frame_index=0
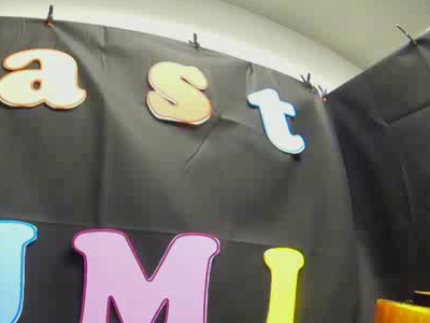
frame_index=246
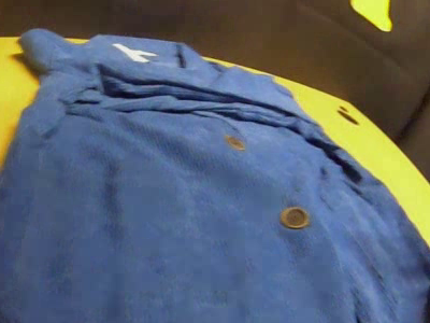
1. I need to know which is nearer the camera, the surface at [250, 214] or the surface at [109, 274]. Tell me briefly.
That's the surface at [109, 274].
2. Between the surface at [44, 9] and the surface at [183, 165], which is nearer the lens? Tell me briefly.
Pretty sure it's the surface at [183, 165].
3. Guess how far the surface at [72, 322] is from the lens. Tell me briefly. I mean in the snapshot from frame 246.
I'd estimate 5.5 inches.
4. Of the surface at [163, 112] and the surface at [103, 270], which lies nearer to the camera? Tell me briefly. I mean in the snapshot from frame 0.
The surface at [103, 270] is in front.
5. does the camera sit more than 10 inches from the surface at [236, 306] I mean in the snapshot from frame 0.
yes
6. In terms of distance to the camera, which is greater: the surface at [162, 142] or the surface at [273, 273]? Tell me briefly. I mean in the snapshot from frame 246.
The surface at [162, 142] sits farther back.
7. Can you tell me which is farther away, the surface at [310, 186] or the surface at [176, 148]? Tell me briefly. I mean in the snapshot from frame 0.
My answer is the surface at [310, 186].
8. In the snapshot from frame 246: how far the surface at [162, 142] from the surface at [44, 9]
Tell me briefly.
~16.9 inches
